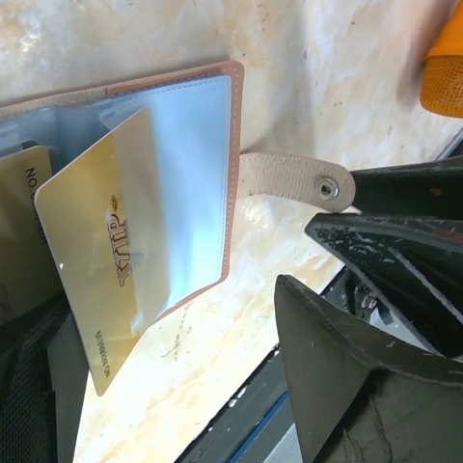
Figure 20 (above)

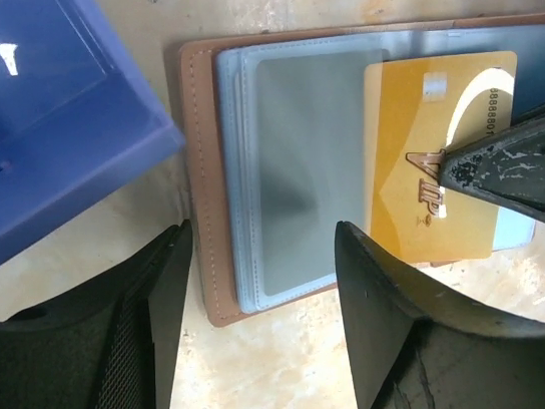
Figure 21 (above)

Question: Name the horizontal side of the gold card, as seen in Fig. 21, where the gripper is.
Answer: Left

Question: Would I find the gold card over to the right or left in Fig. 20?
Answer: Left

